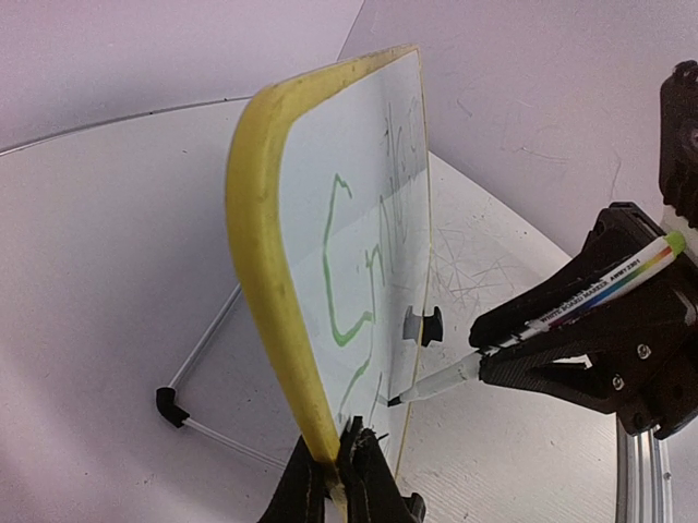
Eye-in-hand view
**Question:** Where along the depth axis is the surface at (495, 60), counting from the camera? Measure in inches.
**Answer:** Depth: 24.1 in.

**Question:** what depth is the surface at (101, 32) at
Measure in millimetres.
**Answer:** The surface at (101, 32) sits about 314 mm away.

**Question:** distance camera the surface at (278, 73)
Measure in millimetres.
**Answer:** Somewhere near 644 mm.

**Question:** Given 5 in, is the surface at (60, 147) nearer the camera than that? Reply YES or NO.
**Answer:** NO.

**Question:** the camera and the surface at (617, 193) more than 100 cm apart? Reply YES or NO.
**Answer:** NO.

